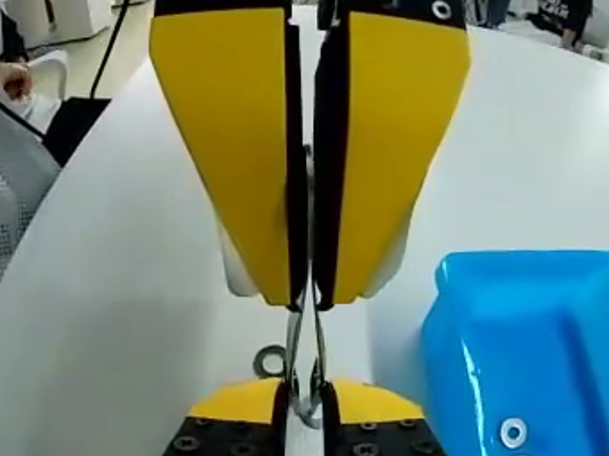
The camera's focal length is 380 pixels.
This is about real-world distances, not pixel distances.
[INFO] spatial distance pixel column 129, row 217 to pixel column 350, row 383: 0.19 metres
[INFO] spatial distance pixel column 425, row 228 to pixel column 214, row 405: 0.19 metres
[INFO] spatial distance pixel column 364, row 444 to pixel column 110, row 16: 3.74 metres
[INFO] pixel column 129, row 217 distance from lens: 0.23 metres
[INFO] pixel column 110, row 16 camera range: 2.72 metres
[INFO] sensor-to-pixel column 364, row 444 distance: 0.07 metres
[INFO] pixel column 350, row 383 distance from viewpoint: 0.10 metres
